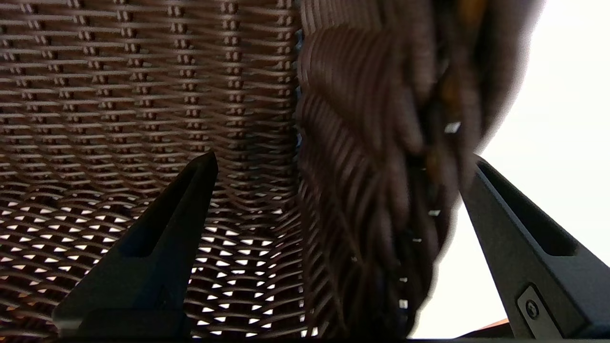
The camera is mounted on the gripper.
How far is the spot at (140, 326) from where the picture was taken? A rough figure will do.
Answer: 6 cm
